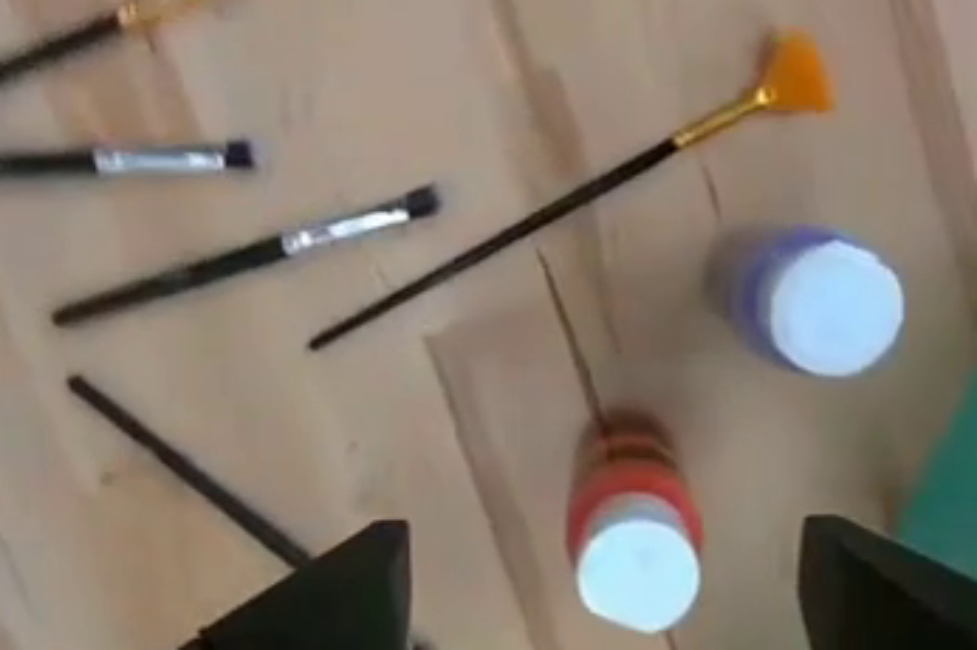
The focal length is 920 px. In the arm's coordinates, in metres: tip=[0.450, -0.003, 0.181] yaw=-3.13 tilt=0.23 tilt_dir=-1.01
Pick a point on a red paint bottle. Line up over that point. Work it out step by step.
Red paint bottle: at (633, 529)
Going straight down, the gripper lands at: (648, 372)
Offset right in the picture ≈ -0.001 m
Offset up in the picture ≈ -0.022 m
Picture right, in the arm's axes = (cos(yaw), sin(yaw)) = (cos(-3.13), sin(-3.13)) = (-1.000, -0.012)
Picture up, in the arm's axes = (-sin(yaw), cos(yaw)) = (0.012, -1.000)
Move = offset right × picture right + offset up × picture up = -0.001 × (-1.000, -0.012) + (-0.022) × (0.012, -1.000) = (0.001, 0.022) m
New position = tip + move = (0.450, -0.003) + (0.001, 0.022) = (0.451, 0.019) m
Distance to move = √(0.001² + 0.022²) = 0.022 m
Lined up before the move (within 0.02 m)? 0.022 ≥ 0.02, so no
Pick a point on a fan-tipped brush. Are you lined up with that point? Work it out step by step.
Fan-tipped brush: at (574, 196)
Going straight down, the gripper lands at: (648, 372)
Offset right in the picture ≈ -0.022 m
Offset up in the picture ≈ 0.054 m
Picture right, in the arm's axes = (cos(yaw), sin(yaw)) = (cos(-3.13), sin(-3.13)) = (-1.000, -0.012)
Picture up, in the arm's axes = (-sin(yaw), cos(yaw)) = (0.012, -1.000)
Move = offset right × picture right + offset up × picture up = -0.022 × (-1.000, -0.012) + 0.054 × (0.012, -1.000) = (0.023, -0.054) m
New position = tip + move = (0.450, -0.003) + (0.023, -0.054) = (0.473, -0.057) m
Distance to move = √(0.023² + (-0.054)²) = 0.059 m
Lined up (within 0.02 m)? 0.059 ≥ 0.02, so no
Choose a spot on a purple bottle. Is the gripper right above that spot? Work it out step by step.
Purple bottle: at (811, 300)
Going straight down, the gripper lands at: (648, 372)
Offset right in the picture ≈ 0.033 m
Offset up in the picture ≈ 0.028 m
Picture right, in the arm's axes = (cos(yaw), sin(yaw)) = (cos(-3.13), sin(-3.13)) = (-1.000, -0.012)
Picture up, in the arm's axes = (-sin(yaw), cos(yaw)) = (0.012, -1.000)
Move = offset right × picture right + offset up × picture up = 0.033 × (-1.000, -0.012) + 0.028 × (0.012, -1.000) = (-0.033, -0.028) m
New position = tip + move = (0.450, -0.003) + (-0.033, -0.028) = (0.417, -0.031) m
Distance to move = √((-0.033)² + (-0.028)²) = 0.043 m
Lined up (within 0.02 m)? 0.043 ≥ 0.02, so no
